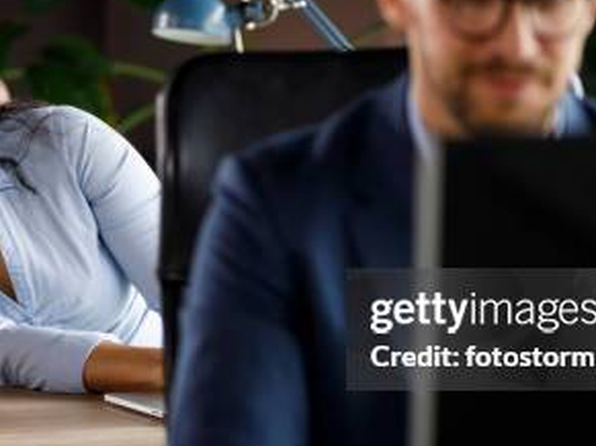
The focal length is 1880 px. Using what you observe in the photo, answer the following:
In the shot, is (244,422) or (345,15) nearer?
(244,422)

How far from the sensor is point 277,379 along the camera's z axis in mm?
1315

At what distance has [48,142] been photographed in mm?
2524

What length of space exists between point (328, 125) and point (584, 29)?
20 cm

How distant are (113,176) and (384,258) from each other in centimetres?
119

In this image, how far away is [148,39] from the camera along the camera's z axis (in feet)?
18.5

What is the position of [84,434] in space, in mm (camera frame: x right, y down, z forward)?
(-231, 230, 2039)

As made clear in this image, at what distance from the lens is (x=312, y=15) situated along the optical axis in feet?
7.98

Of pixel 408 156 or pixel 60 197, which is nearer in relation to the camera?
pixel 408 156

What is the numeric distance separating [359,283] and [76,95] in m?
3.87

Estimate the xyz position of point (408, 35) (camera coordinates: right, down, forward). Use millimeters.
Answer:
(79, -134, 1340)

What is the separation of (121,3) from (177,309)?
3929mm

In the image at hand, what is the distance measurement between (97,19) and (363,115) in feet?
14.6

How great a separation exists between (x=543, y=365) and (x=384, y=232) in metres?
0.23

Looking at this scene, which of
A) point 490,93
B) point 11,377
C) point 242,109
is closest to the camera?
point 490,93

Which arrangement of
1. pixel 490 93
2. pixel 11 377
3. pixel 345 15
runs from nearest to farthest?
1. pixel 490 93
2. pixel 11 377
3. pixel 345 15

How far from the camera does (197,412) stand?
51.6 inches

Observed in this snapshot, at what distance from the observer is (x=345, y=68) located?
1.83 metres

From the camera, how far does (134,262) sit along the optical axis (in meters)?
2.47

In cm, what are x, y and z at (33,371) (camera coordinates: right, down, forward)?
(-32, 18, 230)

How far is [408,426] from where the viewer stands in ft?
4.37

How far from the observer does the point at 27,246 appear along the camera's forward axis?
96.8 inches
